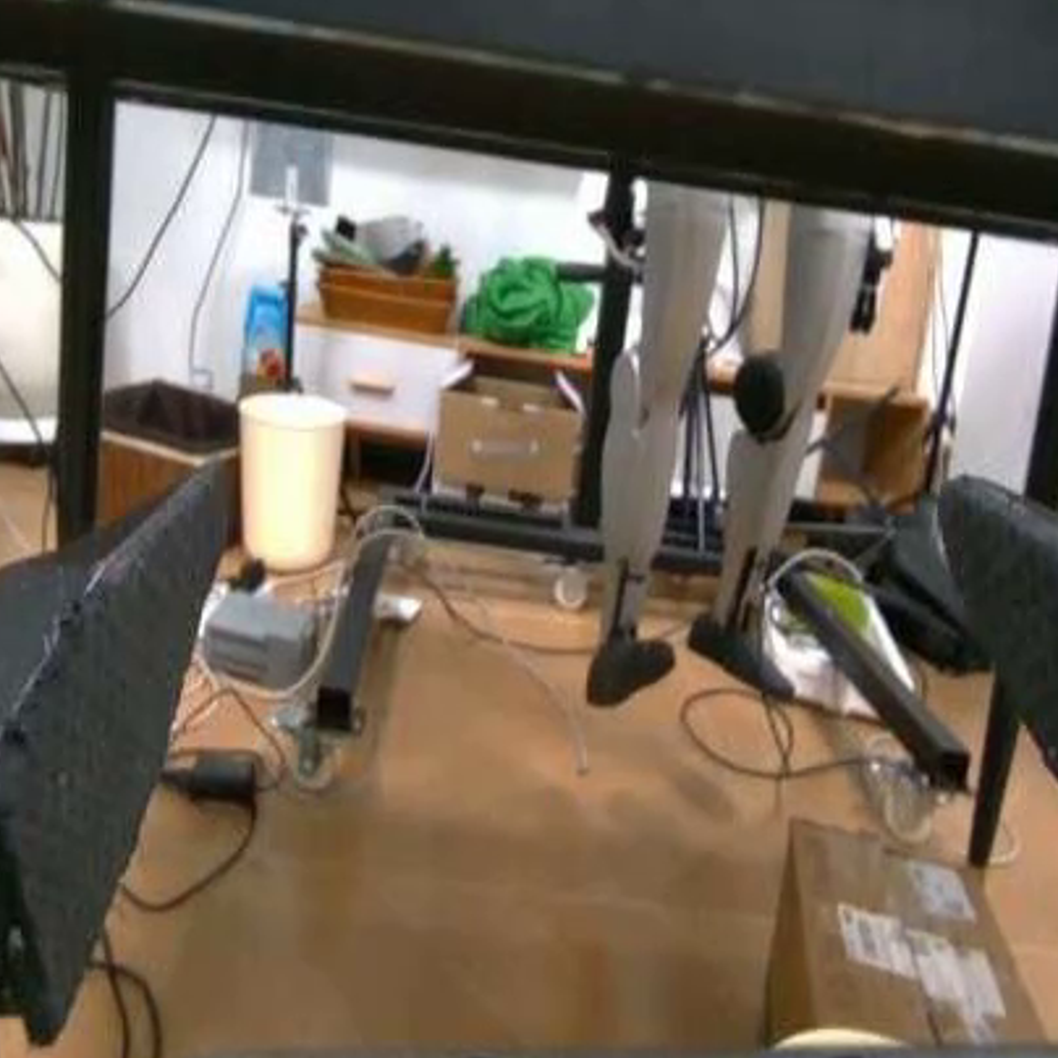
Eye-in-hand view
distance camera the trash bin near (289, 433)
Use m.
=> 1.92m
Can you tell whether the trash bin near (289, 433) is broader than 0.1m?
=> Yes
